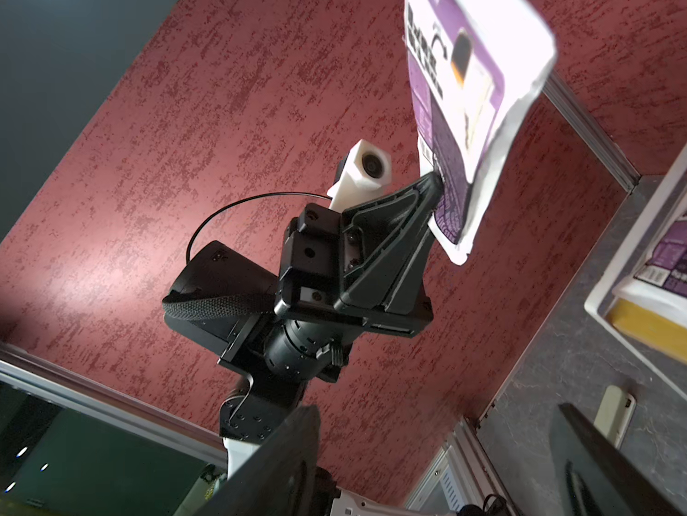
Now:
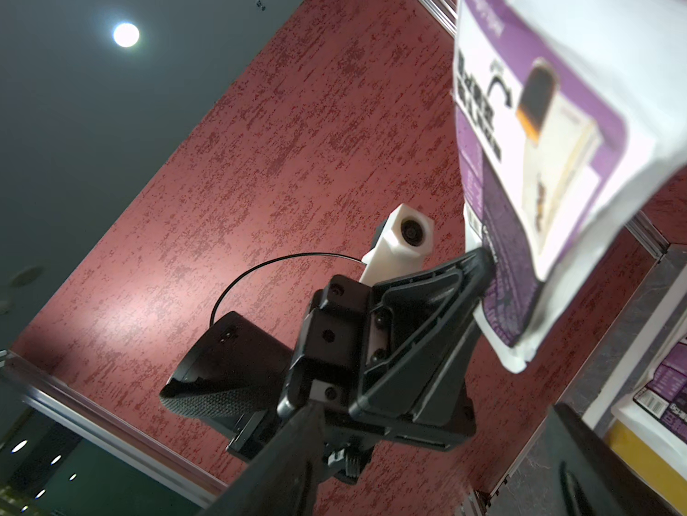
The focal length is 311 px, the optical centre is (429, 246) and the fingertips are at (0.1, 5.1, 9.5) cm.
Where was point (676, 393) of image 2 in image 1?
[677, 261]
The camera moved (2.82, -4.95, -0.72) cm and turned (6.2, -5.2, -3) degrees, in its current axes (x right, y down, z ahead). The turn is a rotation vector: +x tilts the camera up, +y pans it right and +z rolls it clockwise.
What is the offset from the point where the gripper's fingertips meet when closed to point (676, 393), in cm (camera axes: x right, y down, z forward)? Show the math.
Match in image 1: (677, 261)
Lens distortion: small, but non-square pixels can throw off triangulation
Depth by eye: about 20.9 cm
Right of the camera: about 16.7 cm
Down from the camera: about 9.2 cm
From the fingertips = (right, down, depth) - fingertips = (16.7, 9.2, 20.9) - (0.1, 5.1, 9.5) = (16.6, 4.1, 11.4) cm
If I closed now, would that point be between the fingertips? no
